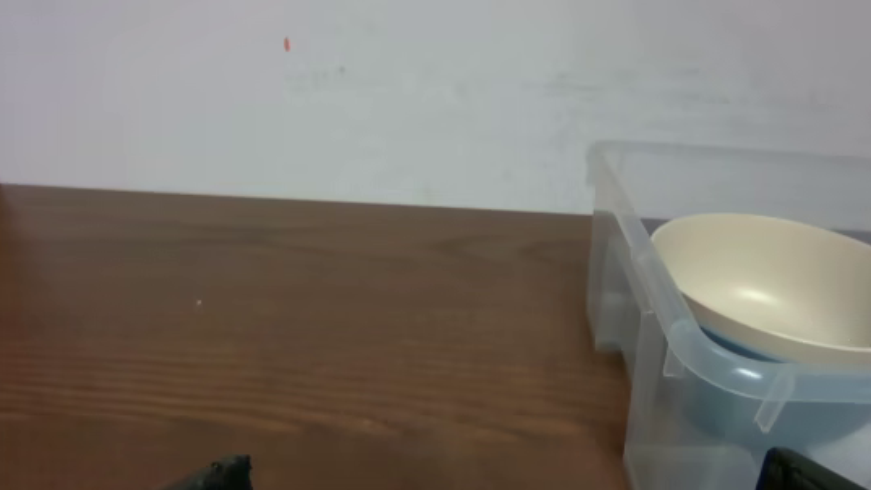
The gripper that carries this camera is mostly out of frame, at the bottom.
How far is it, along the gripper's heading, from the fingertips to the white bowl at pixel 795,291 (cm)? Reply in plain English.
=> Measured along the approach axis, the fingertips are short of the white bowl at pixel 795,291 by 26.5cm.
Is it a move to the right to line the TCP up with the white bowl at pixel 795,291? Answer yes or no.
=> yes
